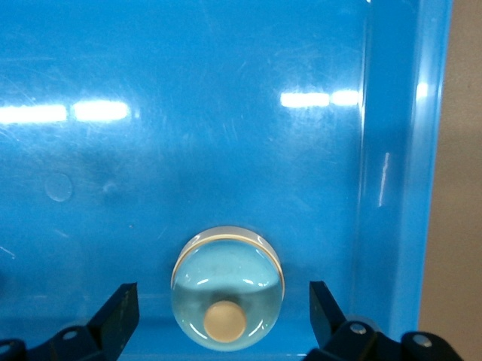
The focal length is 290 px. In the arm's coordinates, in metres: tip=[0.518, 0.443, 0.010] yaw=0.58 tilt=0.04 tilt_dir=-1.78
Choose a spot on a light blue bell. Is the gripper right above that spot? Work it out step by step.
Light blue bell: at (227, 286)
Going straight down, the gripper lands at: (223, 287)
Gap right in the image ≈ 0.004 m
Gap up in the image ≈ 0.012 m
Image right, in the arm's axes = (cos(yaw), sin(yaw)) = (cos(0.58), sin(0.58)) = (0.836, 0.548)
Image up, in the arm's axes = (-sin(yaw), cos(yaw)) = (-0.548, 0.836)
Move = gap right × image right + gap up × image up = 0.004 × (0.836, 0.548) + 0.012 × (-0.548, 0.836) = (-0.003, 0.012) m
Goal = tip + move = (0.518, 0.443) + (-0.003, 0.012) = (0.515, 0.455) m
Distance to move = √((-0.003)² + 0.012²) = 0.012 m
Lined up (within 0.02 m)? 0.012 < 0.02, so yes
